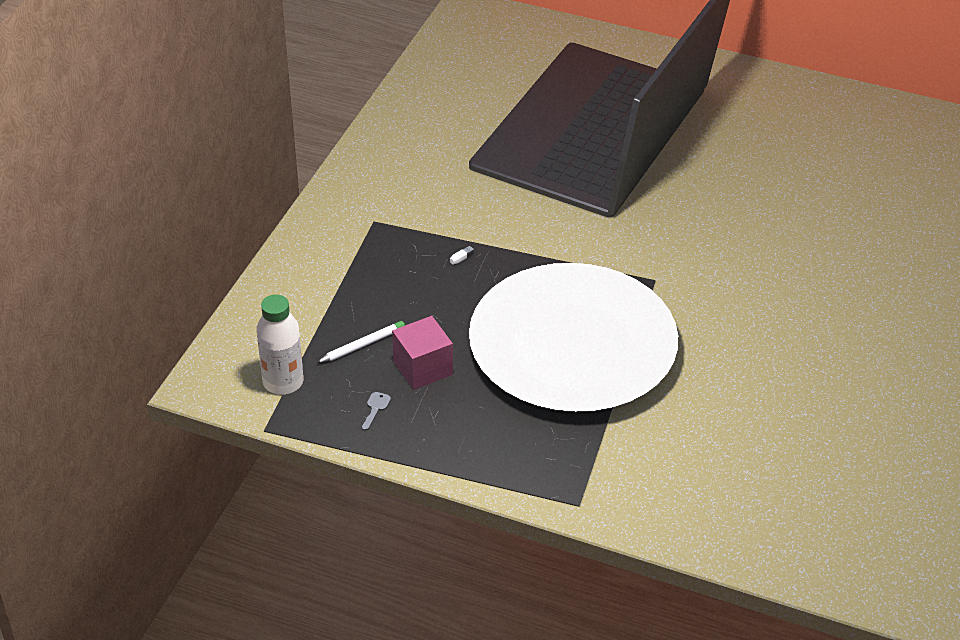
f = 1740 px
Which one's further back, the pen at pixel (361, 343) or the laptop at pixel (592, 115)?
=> The laptop
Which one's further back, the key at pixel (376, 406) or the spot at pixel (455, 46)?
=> The spot at pixel (455, 46)
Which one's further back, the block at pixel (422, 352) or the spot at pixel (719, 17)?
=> The spot at pixel (719, 17)
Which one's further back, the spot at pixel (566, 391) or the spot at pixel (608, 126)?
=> The spot at pixel (608, 126)
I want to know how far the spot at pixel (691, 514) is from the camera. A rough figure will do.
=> Around 1.8 metres
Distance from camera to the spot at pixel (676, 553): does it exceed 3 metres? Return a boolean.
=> False
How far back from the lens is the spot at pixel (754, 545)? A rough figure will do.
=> Around 1.8 metres
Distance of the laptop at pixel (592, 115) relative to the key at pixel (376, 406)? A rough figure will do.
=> Around 0.6 metres
